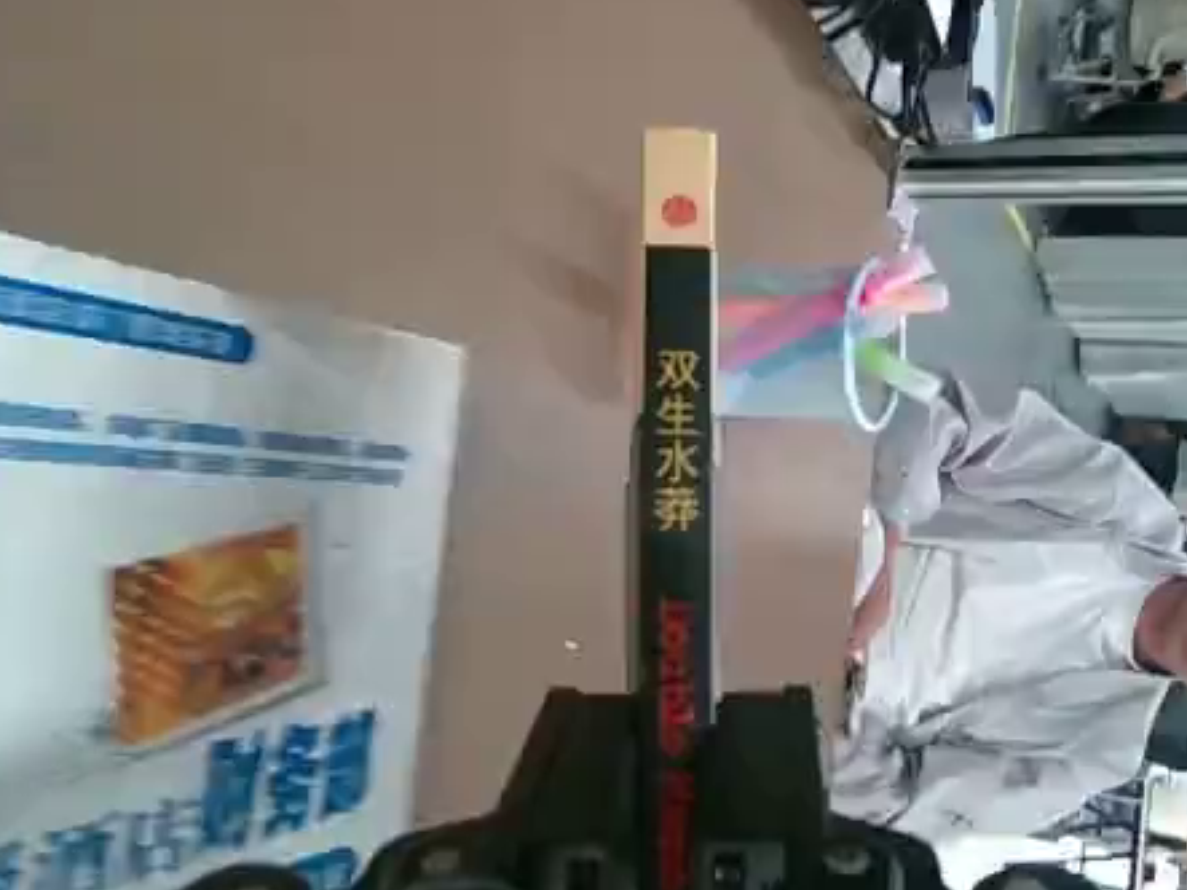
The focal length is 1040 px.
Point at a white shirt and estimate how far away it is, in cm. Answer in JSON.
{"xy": [1008, 703], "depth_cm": 127.5}
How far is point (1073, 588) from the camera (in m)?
1.27
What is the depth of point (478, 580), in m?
0.41
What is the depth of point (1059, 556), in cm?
127.0
